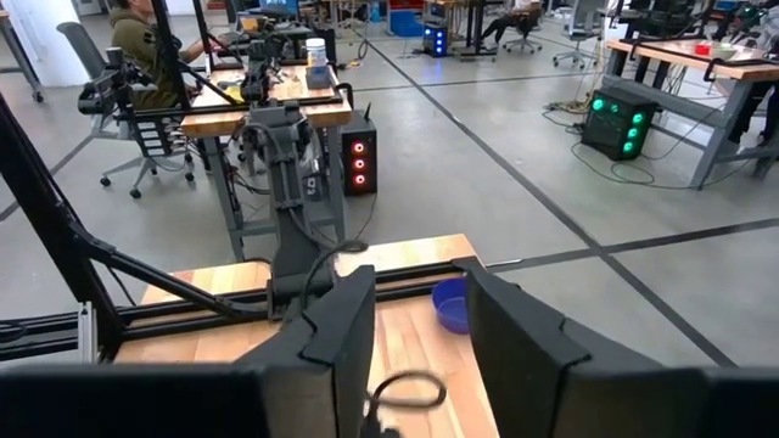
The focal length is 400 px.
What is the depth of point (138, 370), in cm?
3.4
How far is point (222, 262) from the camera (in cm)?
220.9
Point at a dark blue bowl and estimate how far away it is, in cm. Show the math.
Location: (450, 290)
Opposite edges: (449, 279), (450, 331)
Span in pixels = sqrt((450 - 449)^2 + (331 - 279)^2) = 52 px
Actual span: about 10.8 cm
Distance = focal length * actual span / span in pixels = 400 * 10.8 / 52 = 83.1 cm
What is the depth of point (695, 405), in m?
0.04
